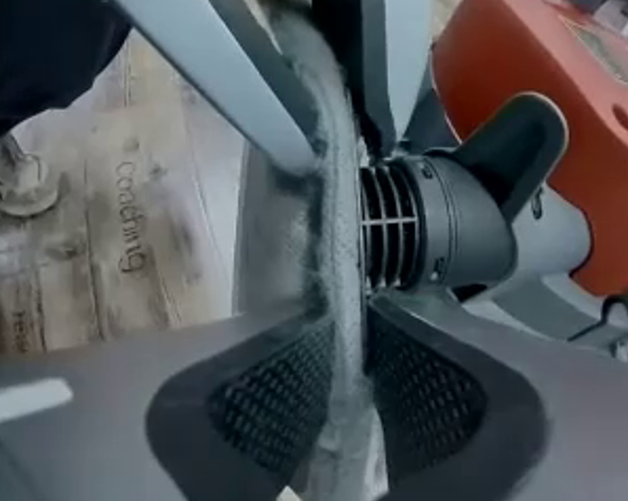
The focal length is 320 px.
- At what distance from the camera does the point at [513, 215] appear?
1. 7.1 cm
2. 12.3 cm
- 2
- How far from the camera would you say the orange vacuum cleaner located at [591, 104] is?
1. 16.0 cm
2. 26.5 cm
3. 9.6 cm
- 3
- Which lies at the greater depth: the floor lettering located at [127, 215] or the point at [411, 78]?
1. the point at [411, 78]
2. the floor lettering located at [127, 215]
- 2
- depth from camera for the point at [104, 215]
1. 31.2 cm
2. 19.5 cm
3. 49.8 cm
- 3
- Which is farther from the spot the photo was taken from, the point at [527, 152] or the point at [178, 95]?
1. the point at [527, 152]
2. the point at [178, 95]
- 2
